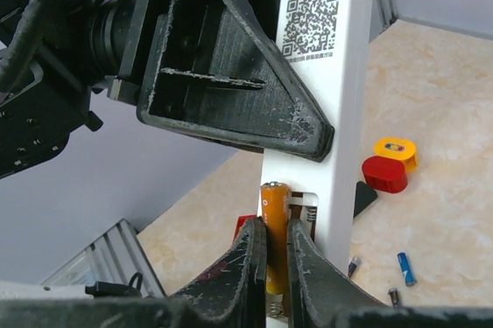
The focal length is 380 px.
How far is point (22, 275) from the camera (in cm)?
66.5
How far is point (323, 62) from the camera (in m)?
0.144
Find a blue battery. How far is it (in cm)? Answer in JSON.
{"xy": [409, 278], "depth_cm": 45.0}
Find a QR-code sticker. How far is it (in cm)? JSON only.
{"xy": [309, 41], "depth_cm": 14.9}
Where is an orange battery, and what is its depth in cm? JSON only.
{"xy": [275, 191], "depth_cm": 13.7}
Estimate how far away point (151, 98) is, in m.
0.163
